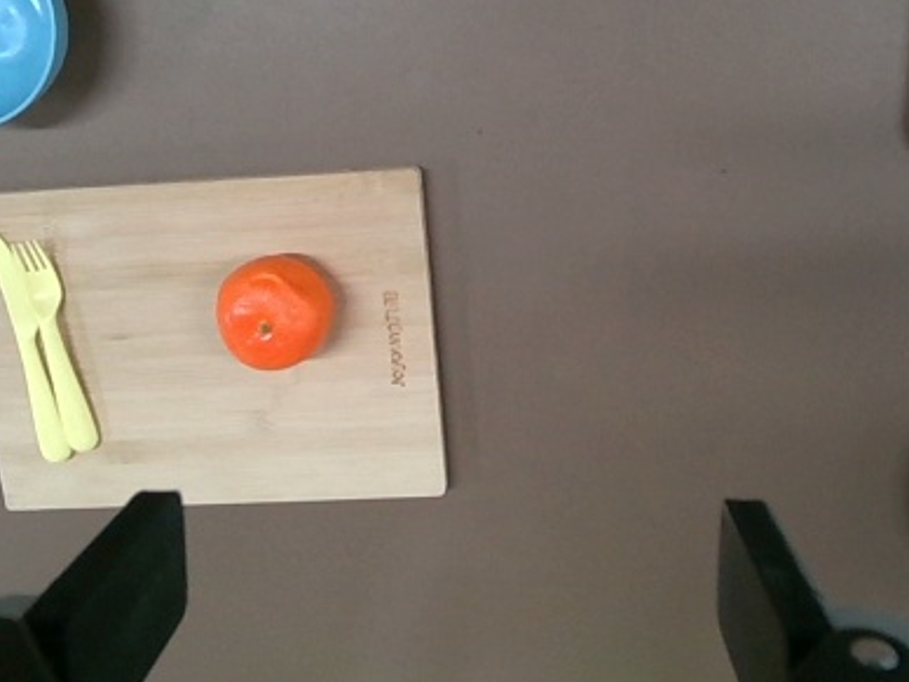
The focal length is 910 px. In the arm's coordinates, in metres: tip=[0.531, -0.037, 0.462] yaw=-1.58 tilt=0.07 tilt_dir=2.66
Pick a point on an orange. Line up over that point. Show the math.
Orange: pixel (277, 303)
Where the gripper would land: (519, 193)
Error right in the picture ≈ -0.153 m
Error up in the picture ≈ -0.058 m
Picture right, in the arm's axes = (cos(yaw), sin(yaw)) = (cos(-1.58), sin(-1.58)) = (-0.009, -1.000)
Picture up, in the arm's axes = (-sin(yaw), cos(yaw)) = (1.000, -0.009)
Move = error right × picture right + error up × picture up = -0.153 × (-0.009, -1.000) + (-0.058) × (1.000, -0.009) = (-0.057, 0.154) m
New position = tip + move = (0.531, -0.037) + (-0.057, 0.154) = (0.474, 0.117) m
Distance to move = √((-0.057)² + 0.154²) = 0.164 m
Lined up before the move (within 0.02 m)? 0.164 ≥ 0.02, so no
